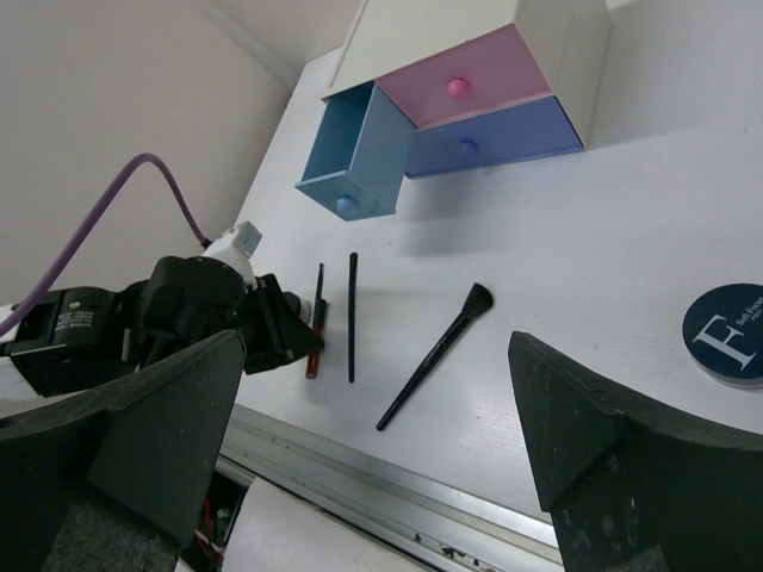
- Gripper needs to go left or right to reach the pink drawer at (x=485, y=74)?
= right
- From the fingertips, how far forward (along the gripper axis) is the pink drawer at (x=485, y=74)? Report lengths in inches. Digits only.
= 12.3
